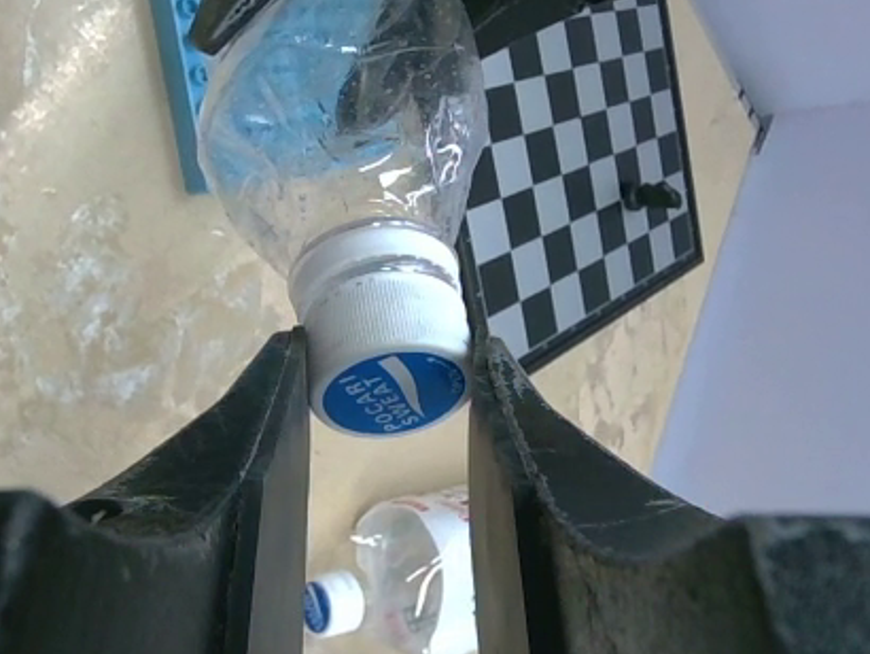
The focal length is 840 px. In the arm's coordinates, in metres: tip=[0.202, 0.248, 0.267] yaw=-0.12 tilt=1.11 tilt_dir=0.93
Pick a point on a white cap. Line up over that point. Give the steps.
White cap: at (374, 289)
Where the gripper would land: (390, 355)
Error right in the picture ≈ -0.008 m
Error up in the picture ≈ 0.012 m
Picture right, in the arm's axes = (cos(yaw), sin(yaw)) = (cos(-0.12), sin(-0.12)) = (0.993, -0.120)
Picture up, in the arm's axes = (-sin(yaw), cos(yaw)) = (0.120, 0.993)
Move = error right · picture right + error up · picture up = -0.008 · (0.993, -0.120) + 0.012 · (0.120, 0.993) = (-0.007, 0.013) m
New position = tip + move = (0.202, 0.248) + (-0.007, 0.013) = (0.195, 0.261) m
Length of the move = √((-0.007)² + 0.013²) = 0.015 m
Already lined up (within 0.02 m)? 0.015 < 0.02, so yes
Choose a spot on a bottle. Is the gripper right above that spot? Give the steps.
Bottle: at (342, 124)
Where the gripper would land: (390, 355)
Error right in the picture ≈ 0.003 m
Error up in the picture ≈ 0.044 m
Picture right, in the arm's axes = (cos(yaw), sin(yaw)) = (cos(-0.12), sin(-0.12)) = (0.993, -0.120)
Picture up, in the arm's axes = (-sin(yaw), cos(yaw)) = (0.120, 0.993)
Move = error right · picture right + error up · picture up = 0.003 · (0.993, -0.120) + 0.044 · (0.120, 0.993) = (0.008, 0.043) m
New position = tip + move = (0.202, 0.248) + (0.008, 0.043) = (0.210, 0.291) m
Length of the move = √(0.008² + 0.043²) = 0.044 m
Lined up (within 0.02 m)? 0.044 ≥ 0.02, so no
